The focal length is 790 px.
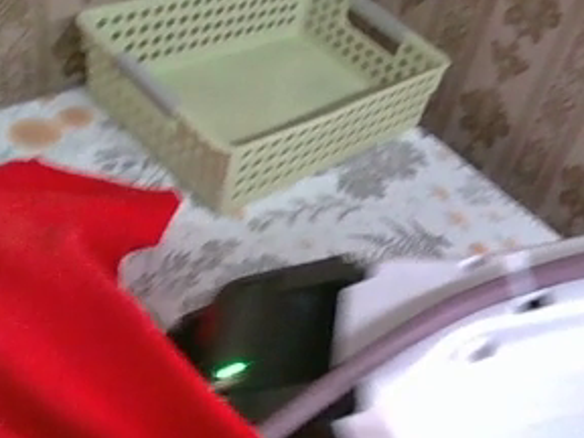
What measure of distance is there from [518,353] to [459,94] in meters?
0.68

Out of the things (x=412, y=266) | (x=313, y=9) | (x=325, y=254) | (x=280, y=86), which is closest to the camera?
(x=412, y=266)

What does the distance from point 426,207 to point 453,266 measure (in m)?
0.51

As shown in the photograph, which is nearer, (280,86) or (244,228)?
(244,228)

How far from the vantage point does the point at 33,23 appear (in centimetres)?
72.9

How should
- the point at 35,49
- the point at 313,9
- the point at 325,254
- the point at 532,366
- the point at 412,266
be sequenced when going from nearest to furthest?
the point at 532,366 < the point at 412,266 < the point at 325,254 < the point at 35,49 < the point at 313,9

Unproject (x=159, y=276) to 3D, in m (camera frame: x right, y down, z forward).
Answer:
(-0.099, 0.044, 0.624)

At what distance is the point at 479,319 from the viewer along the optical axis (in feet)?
0.71

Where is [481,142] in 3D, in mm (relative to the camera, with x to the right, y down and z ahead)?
(209, -84, 855)

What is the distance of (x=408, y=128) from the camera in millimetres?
823

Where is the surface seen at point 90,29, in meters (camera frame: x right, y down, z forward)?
(-0.166, -0.159, 0.697)

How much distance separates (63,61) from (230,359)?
59.4cm

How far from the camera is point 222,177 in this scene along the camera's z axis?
64.4cm

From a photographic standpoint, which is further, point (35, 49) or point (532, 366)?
point (35, 49)

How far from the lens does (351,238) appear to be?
693 millimetres

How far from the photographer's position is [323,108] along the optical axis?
32.17 inches

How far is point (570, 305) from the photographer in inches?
8.14

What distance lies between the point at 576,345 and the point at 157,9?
631 millimetres

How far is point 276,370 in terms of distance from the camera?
24.0 centimetres

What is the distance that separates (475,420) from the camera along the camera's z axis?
22.2 centimetres

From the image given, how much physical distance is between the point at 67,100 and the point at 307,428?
0.59 m

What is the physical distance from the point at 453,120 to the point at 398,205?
185 millimetres

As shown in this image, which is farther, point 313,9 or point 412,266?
point 313,9
